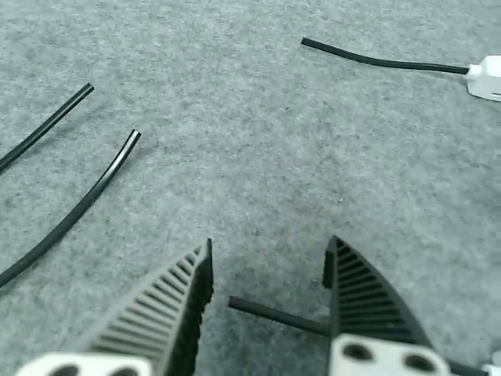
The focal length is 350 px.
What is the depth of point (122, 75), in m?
0.194
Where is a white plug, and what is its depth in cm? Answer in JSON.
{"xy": [482, 76], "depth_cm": 21.8}
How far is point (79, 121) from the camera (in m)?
0.177
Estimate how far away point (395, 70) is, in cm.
22.5
